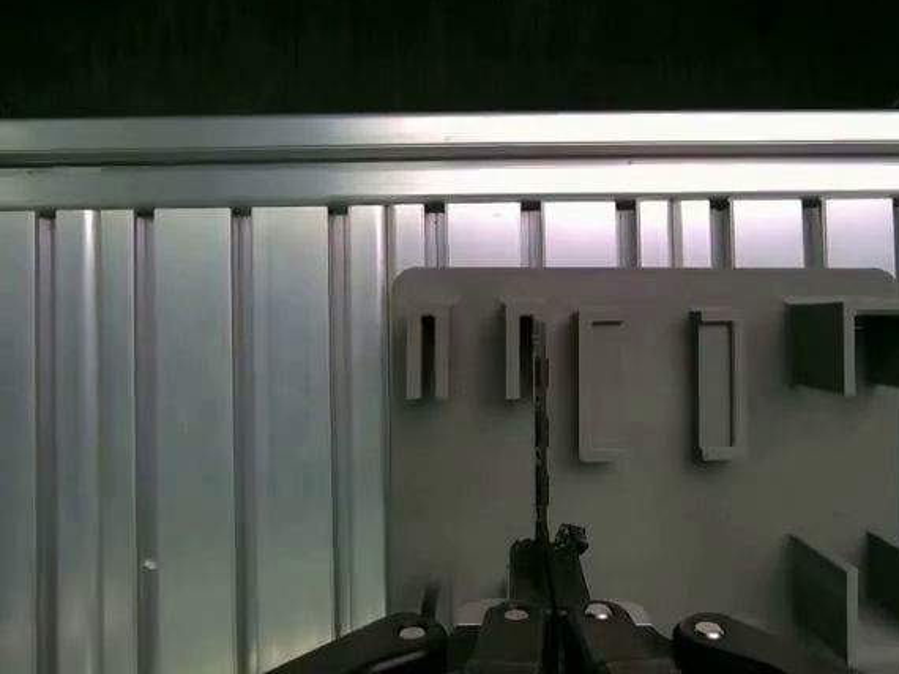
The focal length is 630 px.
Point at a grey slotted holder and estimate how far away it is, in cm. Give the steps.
Pixel: (696, 452)
Edges: (390, 468), (898, 468)
Size in pixels = 898 - 390 = 508 px
Real size ≈ 20.7 cm
Depth = focal length * real size / size in pixels = 630 * 20.7 / 508 = 25.7 cm
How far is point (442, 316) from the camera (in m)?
0.23
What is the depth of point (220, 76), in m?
1.06
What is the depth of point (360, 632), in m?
0.10
